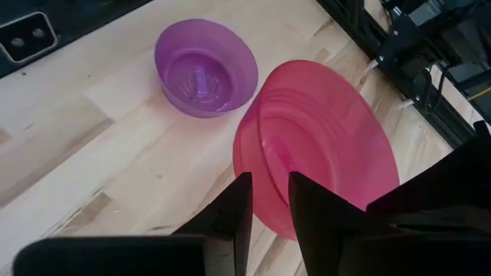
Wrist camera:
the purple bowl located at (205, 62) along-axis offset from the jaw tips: 249 millimeters
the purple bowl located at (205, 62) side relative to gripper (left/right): left
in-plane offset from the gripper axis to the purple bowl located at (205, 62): left: 71 millimeters; up: 35 millimeters
